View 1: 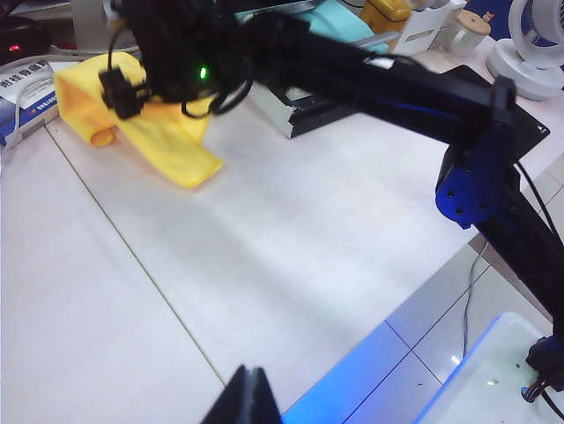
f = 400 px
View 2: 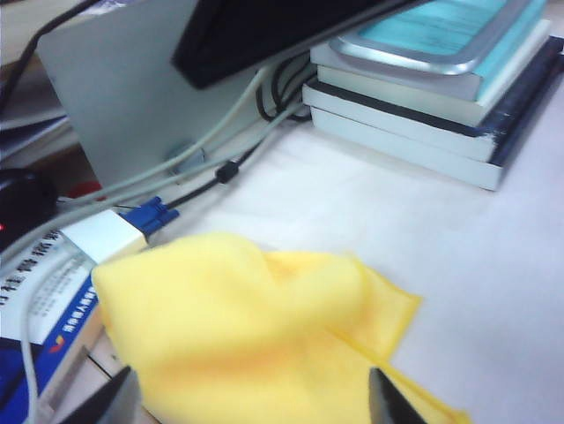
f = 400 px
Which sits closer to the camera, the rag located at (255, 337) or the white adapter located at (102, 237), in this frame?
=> Closer: the rag
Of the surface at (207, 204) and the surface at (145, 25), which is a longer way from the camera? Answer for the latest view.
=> The surface at (207, 204).
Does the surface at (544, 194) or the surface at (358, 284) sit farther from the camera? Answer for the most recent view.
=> The surface at (544, 194).
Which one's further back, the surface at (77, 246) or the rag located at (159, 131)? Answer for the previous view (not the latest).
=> I think the rag located at (159, 131).
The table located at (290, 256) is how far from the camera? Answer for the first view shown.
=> The depth is 553 mm.
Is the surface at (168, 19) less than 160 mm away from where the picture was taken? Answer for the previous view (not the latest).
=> no
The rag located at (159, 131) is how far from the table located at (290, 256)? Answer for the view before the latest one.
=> Approximately 254 mm.
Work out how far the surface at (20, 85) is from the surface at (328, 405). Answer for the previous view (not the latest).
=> Approximately 1117 mm.
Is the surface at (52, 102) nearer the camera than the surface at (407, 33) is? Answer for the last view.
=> yes
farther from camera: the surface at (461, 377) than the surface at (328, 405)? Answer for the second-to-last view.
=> no
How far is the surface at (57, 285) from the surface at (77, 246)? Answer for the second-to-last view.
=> My estimate is 53 mm.
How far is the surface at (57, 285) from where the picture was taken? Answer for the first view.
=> It's about 447 mm away.
